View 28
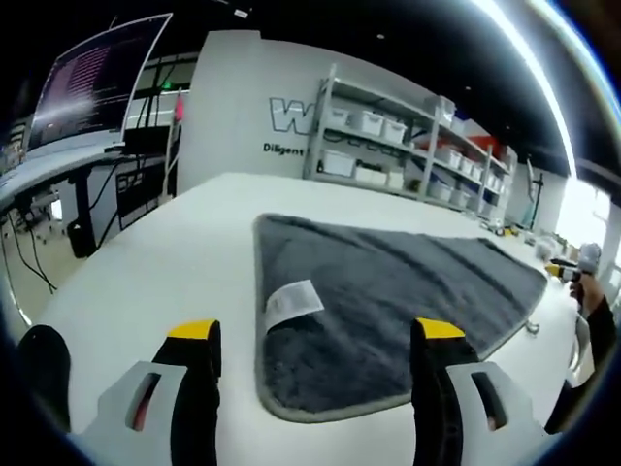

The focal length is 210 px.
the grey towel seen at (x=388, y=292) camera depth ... 0.211 m
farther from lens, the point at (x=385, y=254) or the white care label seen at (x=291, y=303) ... the point at (x=385, y=254)
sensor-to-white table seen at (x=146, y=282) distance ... 0.145 m
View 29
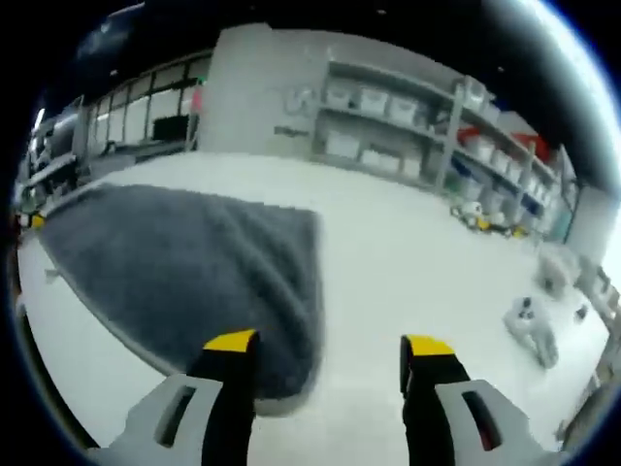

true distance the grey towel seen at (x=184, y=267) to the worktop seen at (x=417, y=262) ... 0.323 m
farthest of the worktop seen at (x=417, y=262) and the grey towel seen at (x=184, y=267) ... the worktop
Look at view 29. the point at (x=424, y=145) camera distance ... 2.387 m
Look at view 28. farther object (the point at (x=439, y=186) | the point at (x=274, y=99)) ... the point at (x=439, y=186)
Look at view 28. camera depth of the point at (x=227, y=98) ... 2.045 m
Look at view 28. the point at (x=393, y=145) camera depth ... 2.095 m
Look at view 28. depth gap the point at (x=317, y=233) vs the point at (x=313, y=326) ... 0.194 m
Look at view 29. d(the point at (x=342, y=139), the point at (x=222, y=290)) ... 2.300 m
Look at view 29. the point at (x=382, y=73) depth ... 1.559 m
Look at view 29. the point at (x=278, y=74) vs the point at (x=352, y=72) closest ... the point at (x=352, y=72)
